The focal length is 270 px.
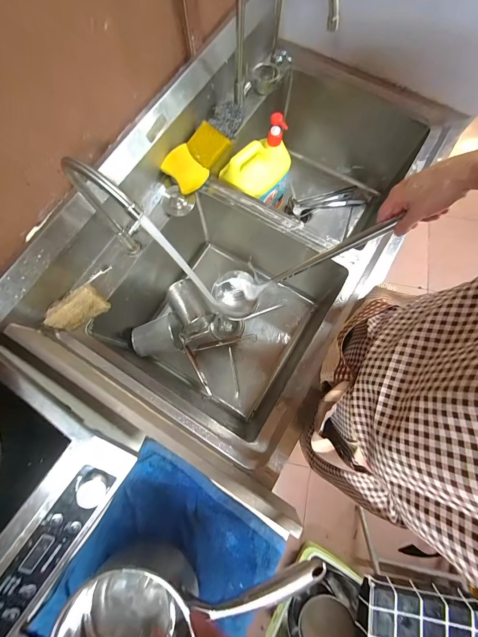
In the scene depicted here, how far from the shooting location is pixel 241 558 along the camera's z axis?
450 millimetres

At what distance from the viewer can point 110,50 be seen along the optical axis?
0.490 m

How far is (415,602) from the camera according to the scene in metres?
0.544

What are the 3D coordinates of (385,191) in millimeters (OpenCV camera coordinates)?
(530, -461, 964)

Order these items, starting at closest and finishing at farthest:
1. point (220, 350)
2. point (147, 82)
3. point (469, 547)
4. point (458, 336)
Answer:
1. point (469, 547)
2. point (458, 336)
3. point (147, 82)
4. point (220, 350)

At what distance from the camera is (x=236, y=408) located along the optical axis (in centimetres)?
79.8

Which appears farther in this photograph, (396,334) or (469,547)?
(396,334)

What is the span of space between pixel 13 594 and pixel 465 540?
571 mm

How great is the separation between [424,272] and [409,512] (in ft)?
4.738

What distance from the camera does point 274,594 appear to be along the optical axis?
34.3cm

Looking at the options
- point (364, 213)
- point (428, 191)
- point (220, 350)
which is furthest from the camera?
point (364, 213)

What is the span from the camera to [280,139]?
718mm

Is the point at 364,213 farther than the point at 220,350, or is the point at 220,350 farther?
the point at 364,213

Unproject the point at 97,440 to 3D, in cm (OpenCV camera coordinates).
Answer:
(-22.2, 19.2, 41.6)

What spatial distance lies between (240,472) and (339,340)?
1.042ft

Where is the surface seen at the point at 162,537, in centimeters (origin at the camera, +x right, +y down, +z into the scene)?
(-13.3, 38.0, 46.1)

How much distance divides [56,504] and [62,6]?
761 mm

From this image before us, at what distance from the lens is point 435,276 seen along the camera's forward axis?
1.363m

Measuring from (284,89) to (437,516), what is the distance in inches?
42.00

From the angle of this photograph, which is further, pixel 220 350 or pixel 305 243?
pixel 220 350

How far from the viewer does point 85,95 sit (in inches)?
19.73

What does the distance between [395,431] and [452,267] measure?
4.768 feet

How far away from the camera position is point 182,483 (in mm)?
485
